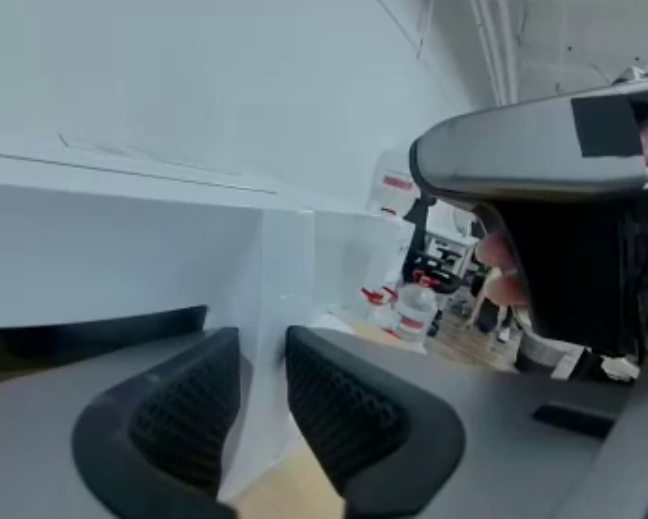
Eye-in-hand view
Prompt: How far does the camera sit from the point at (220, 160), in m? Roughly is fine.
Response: 1.0

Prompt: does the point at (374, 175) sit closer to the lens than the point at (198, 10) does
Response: No

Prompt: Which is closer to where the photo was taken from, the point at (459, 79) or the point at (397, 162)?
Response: point at (397, 162)

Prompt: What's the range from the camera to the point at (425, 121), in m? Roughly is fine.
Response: 2.6

